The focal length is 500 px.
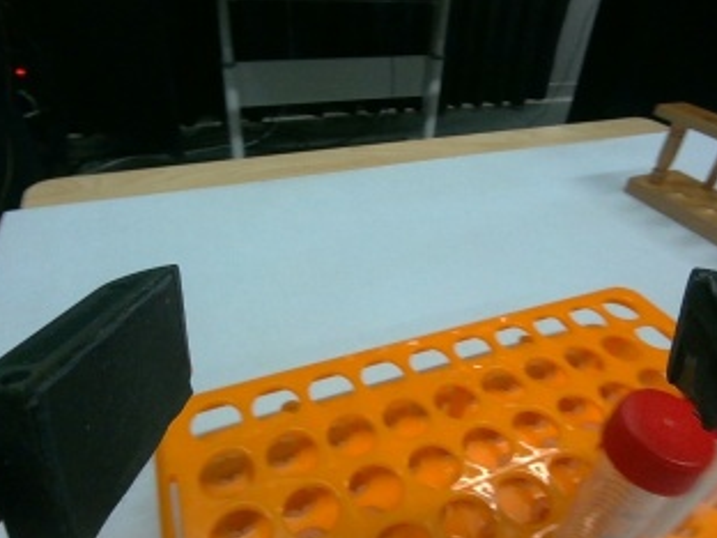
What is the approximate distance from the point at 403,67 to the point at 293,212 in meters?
1.64

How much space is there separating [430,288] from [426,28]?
1963 millimetres

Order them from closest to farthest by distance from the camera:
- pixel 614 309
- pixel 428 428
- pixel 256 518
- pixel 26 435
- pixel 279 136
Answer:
pixel 26 435
pixel 256 518
pixel 428 428
pixel 614 309
pixel 279 136

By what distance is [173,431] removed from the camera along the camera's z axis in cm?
18.5

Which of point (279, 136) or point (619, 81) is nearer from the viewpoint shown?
point (619, 81)

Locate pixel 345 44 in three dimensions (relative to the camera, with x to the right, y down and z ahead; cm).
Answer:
(-4.8, -87.5, 194.6)

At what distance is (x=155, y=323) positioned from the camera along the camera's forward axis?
79mm

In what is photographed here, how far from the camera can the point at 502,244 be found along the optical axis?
38.9 centimetres

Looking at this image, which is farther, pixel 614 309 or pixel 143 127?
pixel 143 127

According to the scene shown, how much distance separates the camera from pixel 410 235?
394 millimetres

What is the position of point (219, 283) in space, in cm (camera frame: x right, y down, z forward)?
(-9.1, 1.0, 33.5)

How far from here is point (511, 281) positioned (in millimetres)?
350

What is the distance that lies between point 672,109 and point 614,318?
0.911 feet

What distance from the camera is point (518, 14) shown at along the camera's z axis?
234.8cm

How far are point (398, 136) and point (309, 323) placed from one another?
200.7cm

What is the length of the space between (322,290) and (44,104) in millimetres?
1743

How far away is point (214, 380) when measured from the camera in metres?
0.27

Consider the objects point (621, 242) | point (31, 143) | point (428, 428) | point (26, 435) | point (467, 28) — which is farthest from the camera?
point (467, 28)

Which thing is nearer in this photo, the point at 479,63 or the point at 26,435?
the point at 26,435

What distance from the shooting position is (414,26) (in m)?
2.00

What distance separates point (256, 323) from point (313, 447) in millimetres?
135

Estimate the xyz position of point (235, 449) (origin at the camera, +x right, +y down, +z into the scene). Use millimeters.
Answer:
(-44, 64, 180)

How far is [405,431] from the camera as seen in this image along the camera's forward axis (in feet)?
0.63
